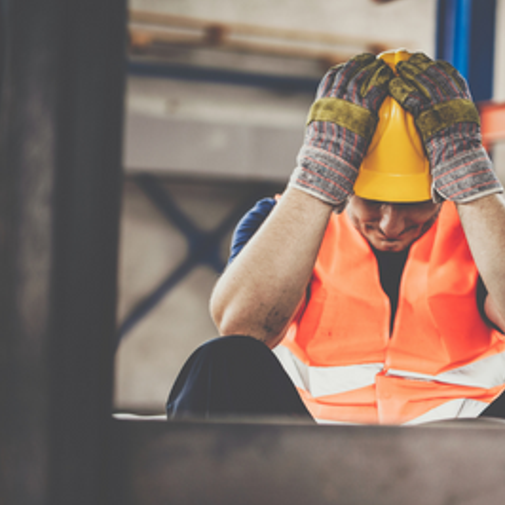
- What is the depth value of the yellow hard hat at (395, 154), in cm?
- 154.5 centimetres
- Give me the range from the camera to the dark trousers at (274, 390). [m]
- 1.568 metres
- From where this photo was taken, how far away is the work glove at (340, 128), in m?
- 1.411 metres
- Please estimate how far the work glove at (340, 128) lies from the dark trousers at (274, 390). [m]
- 0.442 metres
